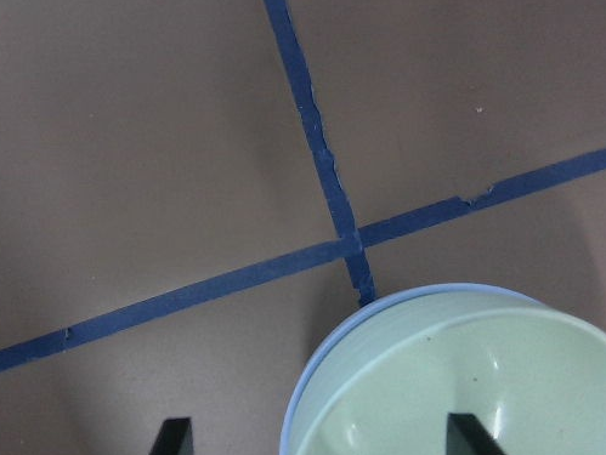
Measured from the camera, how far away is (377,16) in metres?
0.26

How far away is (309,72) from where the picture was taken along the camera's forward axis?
0.844 feet

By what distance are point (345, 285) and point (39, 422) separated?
0.16 meters

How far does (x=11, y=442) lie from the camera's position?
0.26 metres

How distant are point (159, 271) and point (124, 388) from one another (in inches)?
2.33

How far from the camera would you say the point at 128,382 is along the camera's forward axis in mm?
263

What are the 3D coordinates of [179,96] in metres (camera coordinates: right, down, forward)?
(-0.056, -0.059, 0.254)

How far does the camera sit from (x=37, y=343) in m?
0.26

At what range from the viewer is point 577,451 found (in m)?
0.23

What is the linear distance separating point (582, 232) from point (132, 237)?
20.9 centimetres

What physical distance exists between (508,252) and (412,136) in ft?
0.23

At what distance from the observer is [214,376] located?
0.27 metres

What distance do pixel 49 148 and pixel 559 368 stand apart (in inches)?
9.41

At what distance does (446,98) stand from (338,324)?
115mm

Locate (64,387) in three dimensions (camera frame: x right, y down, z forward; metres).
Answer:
(-0.113, 0.076, 0.261)

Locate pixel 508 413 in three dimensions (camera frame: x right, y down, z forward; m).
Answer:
(0.089, 0.081, 0.248)

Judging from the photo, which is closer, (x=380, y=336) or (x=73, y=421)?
(x=380, y=336)

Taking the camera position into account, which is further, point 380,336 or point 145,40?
point 145,40

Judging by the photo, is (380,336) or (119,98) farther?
(119,98)

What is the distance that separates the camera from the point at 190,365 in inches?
10.39

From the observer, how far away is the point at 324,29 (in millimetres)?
256
